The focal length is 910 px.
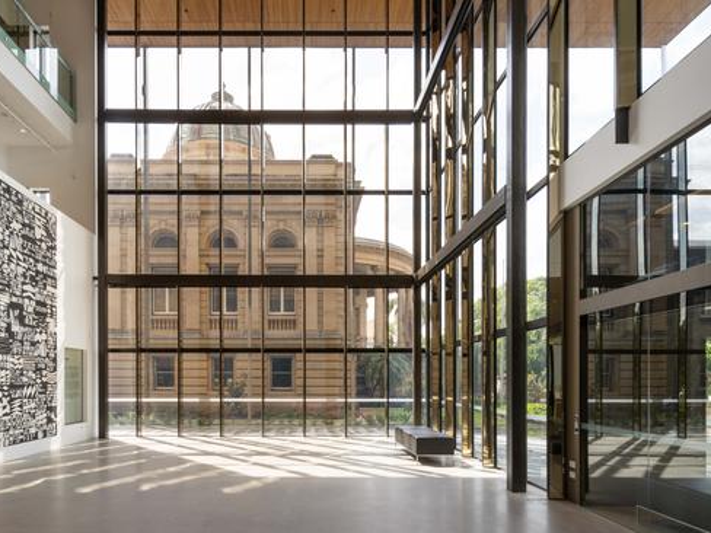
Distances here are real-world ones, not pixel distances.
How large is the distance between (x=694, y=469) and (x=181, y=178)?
53.1 ft

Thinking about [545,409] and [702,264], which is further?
[545,409]

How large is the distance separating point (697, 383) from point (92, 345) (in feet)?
53.2

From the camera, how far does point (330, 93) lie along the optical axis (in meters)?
21.9

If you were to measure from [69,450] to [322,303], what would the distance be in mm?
6788

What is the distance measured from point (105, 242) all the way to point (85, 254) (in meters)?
0.69

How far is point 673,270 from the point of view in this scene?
7979 millimetres

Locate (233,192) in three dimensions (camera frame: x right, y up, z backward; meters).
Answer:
(-2.89, 1.75, -21.62)

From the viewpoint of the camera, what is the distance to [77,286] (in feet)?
65.4

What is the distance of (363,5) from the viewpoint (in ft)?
72.1

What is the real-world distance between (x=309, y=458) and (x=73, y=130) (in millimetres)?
9904

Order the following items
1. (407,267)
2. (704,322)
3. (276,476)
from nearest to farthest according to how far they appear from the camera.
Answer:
(704,322), (276,476), (407,267)

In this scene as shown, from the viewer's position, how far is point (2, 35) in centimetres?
1564

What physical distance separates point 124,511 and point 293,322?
1166cm

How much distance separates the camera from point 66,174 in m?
20.9

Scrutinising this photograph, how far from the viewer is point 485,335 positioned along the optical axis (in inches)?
557

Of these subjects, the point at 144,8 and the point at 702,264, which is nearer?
the point at 702,264

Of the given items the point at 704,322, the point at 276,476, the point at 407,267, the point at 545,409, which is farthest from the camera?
the point at 407,267

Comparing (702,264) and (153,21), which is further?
(153,21)

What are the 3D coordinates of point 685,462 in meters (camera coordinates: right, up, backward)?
(2.63, -1.56, -7.37)

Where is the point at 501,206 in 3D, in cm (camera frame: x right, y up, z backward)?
(194, 80, -1220)

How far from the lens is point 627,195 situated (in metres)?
9.10

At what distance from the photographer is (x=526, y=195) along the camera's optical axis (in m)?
12.1
